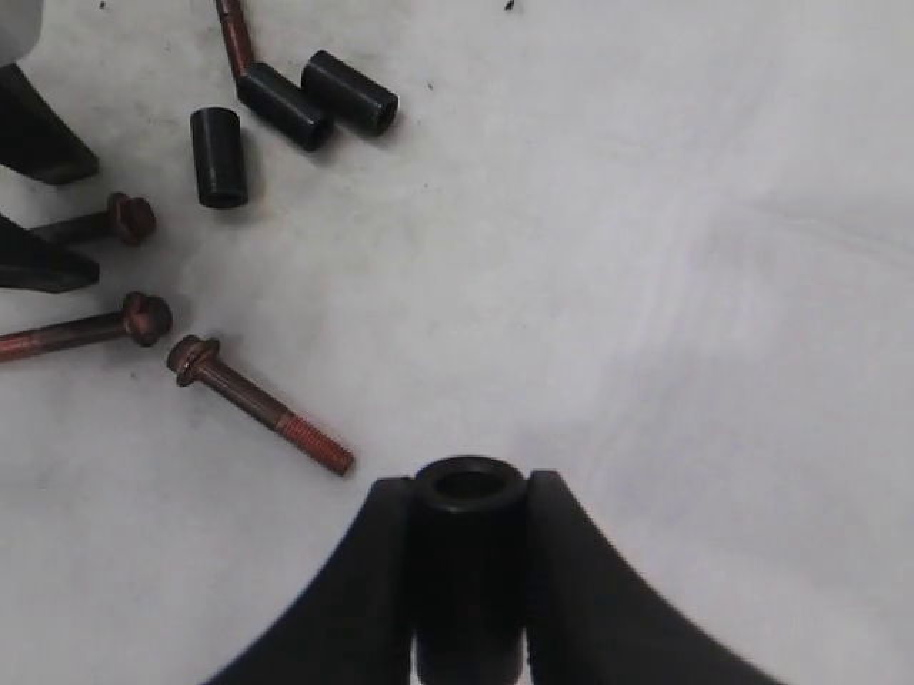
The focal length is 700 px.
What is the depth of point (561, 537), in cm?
9.2
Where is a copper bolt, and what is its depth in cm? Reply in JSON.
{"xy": [194, 360], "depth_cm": 24.8}
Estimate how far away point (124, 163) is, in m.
0.27
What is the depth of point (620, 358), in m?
0.26
